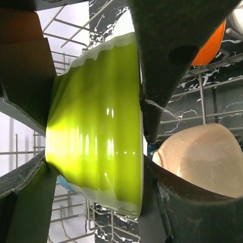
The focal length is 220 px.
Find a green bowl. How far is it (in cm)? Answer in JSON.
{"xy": [100, 111], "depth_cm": 9.5}
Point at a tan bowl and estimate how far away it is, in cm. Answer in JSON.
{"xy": [203, 159], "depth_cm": 19.4}
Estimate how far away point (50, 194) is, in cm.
12.1
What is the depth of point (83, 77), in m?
0.105
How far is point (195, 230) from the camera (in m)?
0.055
